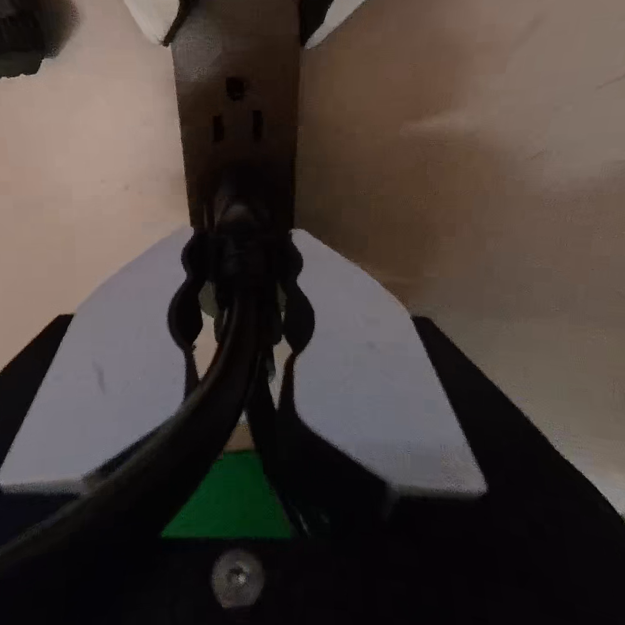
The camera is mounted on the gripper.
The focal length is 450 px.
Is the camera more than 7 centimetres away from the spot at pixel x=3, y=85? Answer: Yes.
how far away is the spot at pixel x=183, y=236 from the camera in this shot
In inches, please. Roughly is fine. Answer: 4 inches.
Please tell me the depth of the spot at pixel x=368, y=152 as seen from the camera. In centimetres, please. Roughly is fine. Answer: 18 centimetres.
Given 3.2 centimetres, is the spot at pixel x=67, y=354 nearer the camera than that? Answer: No.
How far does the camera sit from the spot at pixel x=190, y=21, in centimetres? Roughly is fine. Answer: 12 centimetres.
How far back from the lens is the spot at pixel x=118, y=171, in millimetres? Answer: 163 millimetres.
